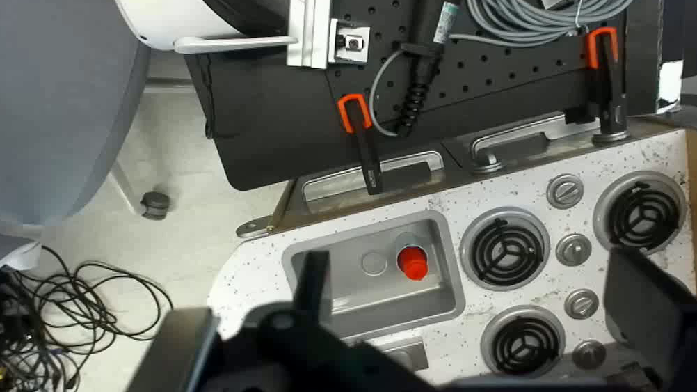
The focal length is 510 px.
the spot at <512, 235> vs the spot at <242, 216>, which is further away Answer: The spot at <242, 216>
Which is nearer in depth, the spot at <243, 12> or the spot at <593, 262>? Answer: The spot at <243, 12>
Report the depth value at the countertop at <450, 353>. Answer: 794 millimetres
